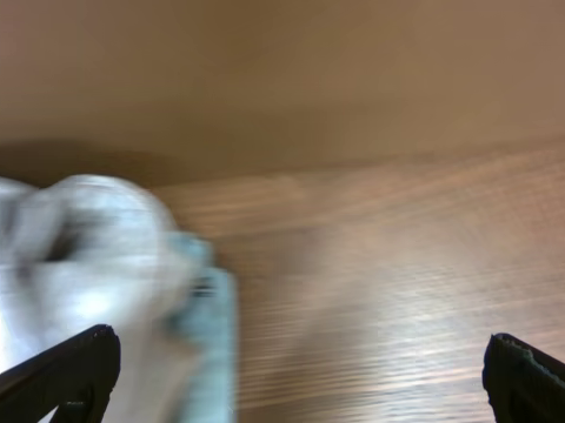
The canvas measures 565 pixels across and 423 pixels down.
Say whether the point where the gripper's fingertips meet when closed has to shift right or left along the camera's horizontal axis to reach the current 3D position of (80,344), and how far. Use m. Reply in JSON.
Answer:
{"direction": "left", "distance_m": 0.047}

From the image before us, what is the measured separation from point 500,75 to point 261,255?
0.188 m

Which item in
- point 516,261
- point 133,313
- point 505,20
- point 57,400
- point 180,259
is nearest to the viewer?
point 57,400

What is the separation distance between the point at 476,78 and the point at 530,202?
0.428 ft

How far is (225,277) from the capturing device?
0.276 metres

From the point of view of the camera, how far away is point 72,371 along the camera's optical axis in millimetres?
79

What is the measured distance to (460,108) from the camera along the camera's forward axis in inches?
8.89

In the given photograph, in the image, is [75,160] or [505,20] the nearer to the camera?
[505,20]

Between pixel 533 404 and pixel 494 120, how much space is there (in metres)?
0.217

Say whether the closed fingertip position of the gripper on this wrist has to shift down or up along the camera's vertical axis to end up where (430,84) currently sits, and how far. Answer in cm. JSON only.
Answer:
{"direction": "up", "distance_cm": 10.1}

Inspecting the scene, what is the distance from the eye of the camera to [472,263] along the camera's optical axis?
0.264 m

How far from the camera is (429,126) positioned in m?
0.246

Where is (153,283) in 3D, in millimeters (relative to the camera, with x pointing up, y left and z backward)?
(-40, 70, -214)

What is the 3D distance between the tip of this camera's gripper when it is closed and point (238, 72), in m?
0.131

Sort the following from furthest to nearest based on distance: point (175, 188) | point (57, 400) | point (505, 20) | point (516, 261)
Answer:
point (175, 188) → point (516, 261) → point (505, 20) → point (57, 400)

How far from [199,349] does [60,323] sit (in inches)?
3.48

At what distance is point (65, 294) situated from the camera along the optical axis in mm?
195

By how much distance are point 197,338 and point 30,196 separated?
0.422 ft

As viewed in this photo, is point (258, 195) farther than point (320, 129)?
Yes

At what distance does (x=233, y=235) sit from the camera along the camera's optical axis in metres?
0.288

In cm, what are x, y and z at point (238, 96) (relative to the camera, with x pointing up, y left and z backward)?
(5.9, 2.2, -19.7)

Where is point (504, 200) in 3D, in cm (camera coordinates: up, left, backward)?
(0.8, -16.6, -27.5)

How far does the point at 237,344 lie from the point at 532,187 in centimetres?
24.6

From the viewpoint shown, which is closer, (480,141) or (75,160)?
(75,160)

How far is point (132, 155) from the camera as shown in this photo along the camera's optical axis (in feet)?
0.825

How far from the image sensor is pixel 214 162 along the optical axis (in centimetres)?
27.3

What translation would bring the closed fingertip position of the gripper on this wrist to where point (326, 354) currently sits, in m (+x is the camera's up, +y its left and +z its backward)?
(-0.063, -0.026, -0.162)
